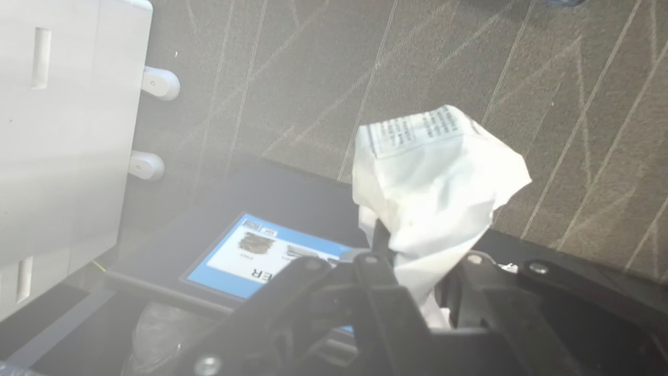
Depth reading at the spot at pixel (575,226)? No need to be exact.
1.05 m.
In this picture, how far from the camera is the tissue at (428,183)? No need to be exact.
0.13 m.
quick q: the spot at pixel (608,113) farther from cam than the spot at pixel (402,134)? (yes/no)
Yes.
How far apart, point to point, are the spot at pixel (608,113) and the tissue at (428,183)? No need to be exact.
1.07 m.
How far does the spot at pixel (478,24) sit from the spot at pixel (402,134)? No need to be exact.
0.95 m.
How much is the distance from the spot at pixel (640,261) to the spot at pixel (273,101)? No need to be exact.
1.10 m.
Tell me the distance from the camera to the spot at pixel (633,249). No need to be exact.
1.05 m.
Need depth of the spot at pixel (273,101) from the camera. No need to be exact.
1.05 m.
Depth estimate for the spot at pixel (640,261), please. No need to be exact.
1.06 m.
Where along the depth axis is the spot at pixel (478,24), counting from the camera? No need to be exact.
0.94 m.
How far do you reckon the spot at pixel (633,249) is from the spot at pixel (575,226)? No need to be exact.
0.17 m.
